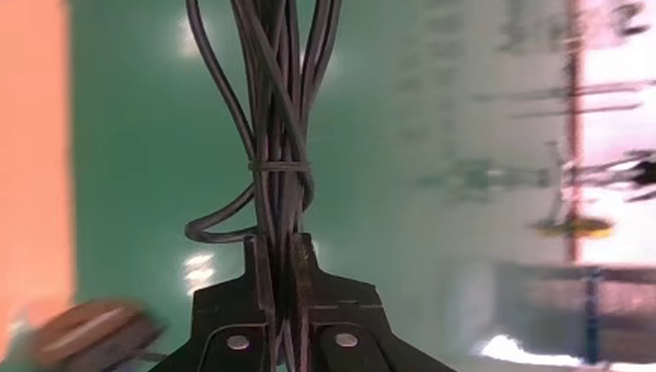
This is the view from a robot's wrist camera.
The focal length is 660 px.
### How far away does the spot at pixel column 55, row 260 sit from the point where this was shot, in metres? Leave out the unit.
0.531

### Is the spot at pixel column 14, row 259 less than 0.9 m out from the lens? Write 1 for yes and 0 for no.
1

